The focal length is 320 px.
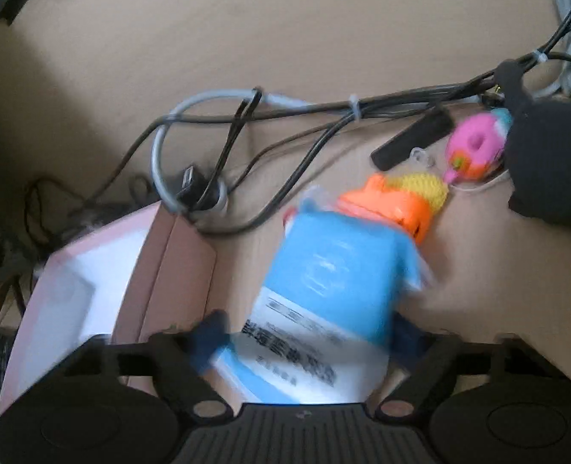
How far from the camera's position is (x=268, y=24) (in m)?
0.20

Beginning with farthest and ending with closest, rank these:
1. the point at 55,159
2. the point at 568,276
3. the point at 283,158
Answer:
the point at 55,159 → the point at 283,158 → the point at 568,276

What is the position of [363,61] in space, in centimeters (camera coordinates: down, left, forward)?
(-13.2, -5.8, 21.4)

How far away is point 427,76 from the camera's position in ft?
0.69

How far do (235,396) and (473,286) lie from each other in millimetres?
128

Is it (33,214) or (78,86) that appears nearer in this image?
(78,86)

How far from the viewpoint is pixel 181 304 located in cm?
20.2

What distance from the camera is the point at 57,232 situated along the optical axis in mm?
371

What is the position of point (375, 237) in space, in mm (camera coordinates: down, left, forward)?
(2, -34, 117)

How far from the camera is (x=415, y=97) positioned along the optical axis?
0.650 ft

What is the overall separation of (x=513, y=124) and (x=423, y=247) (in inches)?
3.18

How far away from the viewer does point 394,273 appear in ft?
0.37

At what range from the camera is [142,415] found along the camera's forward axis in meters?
0.05

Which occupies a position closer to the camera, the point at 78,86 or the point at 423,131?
the point at 423,131

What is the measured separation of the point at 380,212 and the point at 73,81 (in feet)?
1.02

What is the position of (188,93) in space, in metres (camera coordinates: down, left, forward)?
(-0.121, 0.085, 0.249)

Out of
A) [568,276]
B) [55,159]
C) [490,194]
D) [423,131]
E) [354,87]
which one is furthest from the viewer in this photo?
[55,159]

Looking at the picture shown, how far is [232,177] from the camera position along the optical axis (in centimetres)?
28.8

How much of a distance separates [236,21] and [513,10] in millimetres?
216

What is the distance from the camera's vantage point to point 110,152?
305 millimetres

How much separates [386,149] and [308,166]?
0.07 meters

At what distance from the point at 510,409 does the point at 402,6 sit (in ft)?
0.80

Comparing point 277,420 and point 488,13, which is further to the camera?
point 488,13
